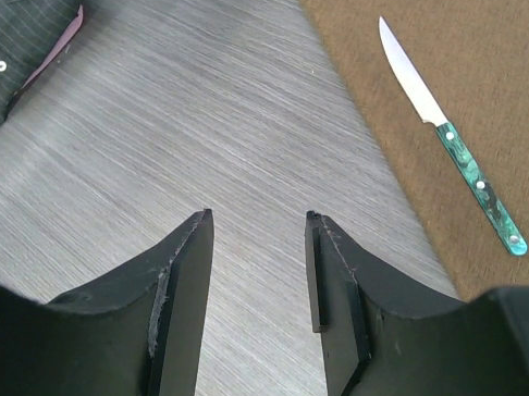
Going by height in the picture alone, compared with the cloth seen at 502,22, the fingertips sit lower.
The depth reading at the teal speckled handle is 328 mm.
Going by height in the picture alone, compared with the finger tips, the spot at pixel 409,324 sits lower.
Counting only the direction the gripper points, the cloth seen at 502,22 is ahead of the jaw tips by 251 mm.
